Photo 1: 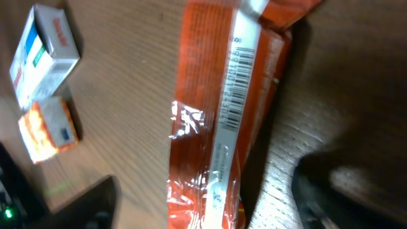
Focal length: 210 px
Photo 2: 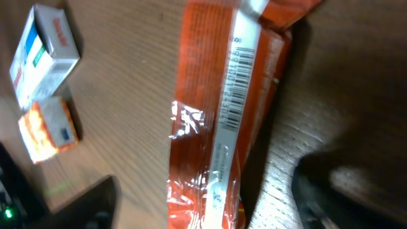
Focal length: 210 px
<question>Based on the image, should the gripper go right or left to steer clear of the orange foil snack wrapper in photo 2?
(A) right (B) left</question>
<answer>A</answer>
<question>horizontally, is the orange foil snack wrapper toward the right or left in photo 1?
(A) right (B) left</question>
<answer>B</answer>
